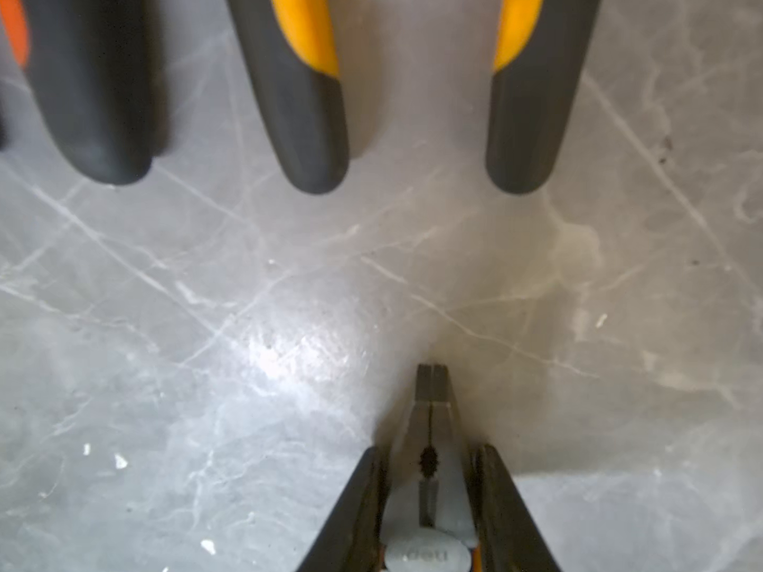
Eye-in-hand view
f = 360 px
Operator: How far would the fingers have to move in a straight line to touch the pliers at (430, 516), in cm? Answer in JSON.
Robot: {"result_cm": 1.5}
